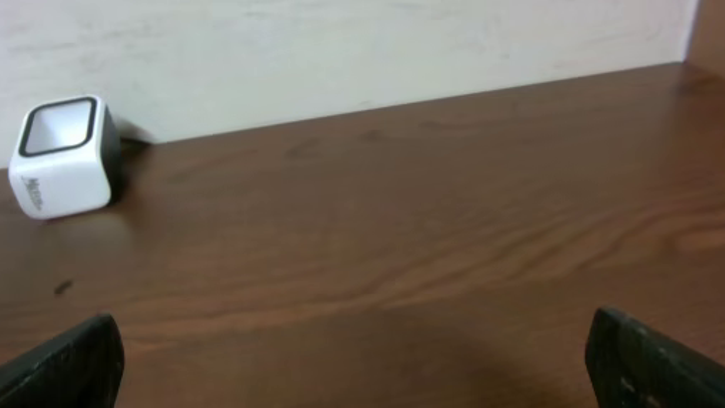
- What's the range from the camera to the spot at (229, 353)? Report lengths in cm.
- The depth is 30.2 cm.
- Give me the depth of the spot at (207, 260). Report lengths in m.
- I'd estimate 0.383 m.
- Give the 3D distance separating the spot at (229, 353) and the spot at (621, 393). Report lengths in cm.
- It's about 26.1 cm.
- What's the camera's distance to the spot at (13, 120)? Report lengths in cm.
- Approximately 54.4 cm.
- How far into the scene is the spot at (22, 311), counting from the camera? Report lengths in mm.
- The spot at (22, 311) sits about 351 mm away.
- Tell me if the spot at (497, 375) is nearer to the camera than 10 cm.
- nope
